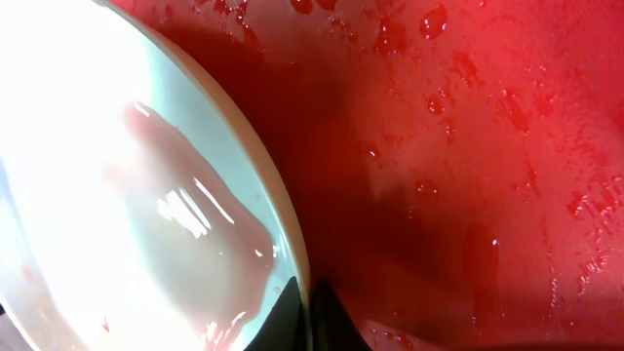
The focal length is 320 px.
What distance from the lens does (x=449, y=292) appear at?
0.079 m

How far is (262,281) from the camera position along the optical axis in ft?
0.330

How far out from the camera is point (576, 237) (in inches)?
2.45

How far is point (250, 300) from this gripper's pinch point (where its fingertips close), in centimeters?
2.3

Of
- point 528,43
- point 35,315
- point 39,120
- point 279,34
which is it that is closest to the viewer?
point 528,43

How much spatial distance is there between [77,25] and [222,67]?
0.184 ft

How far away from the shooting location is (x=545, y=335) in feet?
0.232

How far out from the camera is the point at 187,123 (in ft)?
0.318

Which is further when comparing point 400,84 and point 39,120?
point 39,120

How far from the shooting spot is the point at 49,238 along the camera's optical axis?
6.00 inches

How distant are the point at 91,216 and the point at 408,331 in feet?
0.444

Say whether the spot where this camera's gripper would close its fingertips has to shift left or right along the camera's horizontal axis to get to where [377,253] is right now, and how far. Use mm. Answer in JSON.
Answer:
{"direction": "right", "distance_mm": 19}

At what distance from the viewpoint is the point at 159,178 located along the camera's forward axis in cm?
11.0

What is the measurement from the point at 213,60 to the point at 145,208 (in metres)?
0.061

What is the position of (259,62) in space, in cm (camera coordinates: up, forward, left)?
(3.0, 8.6, 1.3)

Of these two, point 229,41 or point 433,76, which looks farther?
point 229,41

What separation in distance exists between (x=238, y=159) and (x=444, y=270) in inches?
2.44

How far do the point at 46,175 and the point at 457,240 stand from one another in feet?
0.564

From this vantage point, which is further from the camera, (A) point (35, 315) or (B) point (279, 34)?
(A) point (35, 315)

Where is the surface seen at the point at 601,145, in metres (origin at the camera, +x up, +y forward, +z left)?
(0.005, 0.056, -0.052)

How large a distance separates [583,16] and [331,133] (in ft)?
0.171

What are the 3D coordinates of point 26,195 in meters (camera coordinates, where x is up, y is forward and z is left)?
(-0.010, 0.152, 0.137)

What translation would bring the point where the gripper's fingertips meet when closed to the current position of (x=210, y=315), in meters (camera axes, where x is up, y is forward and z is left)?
(-0.016, 0.019, 0.036)

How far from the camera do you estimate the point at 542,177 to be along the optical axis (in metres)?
0.062

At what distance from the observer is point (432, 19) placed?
63mm

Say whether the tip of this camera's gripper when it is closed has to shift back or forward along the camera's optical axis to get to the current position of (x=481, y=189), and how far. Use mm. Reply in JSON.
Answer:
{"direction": "back", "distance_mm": 27}

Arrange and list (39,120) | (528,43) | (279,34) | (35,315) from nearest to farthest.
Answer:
(528,43) < (279,34) < (39,120) < (35,315)
